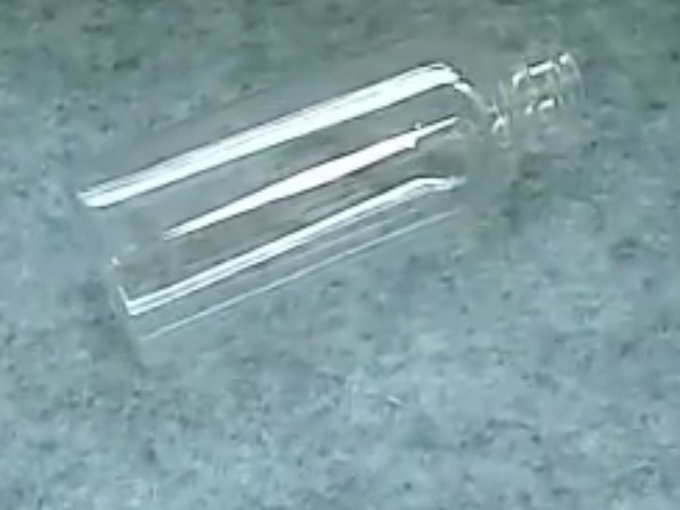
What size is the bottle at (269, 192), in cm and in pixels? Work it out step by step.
Actual span ≈ 12.4 cm
Opposite edges: (103, 267), (573, 56)
Apparent span = sqrt((573 - 103)^2 + (267 - 56)^2) = 515 px
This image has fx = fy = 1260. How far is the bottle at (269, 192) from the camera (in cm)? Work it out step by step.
Distance from the camera = focal length * actual span / apparent span = 1260 * 12.4 / 515 = 30.3 cm
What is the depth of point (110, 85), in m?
0.32
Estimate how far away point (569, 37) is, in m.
0.31
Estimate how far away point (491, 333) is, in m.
0.26
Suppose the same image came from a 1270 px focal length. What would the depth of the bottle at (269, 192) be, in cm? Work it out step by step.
Distance from the camera = focal length * actual span / apparent span = 1270 * 12.4 / 515 = 30.6 cm
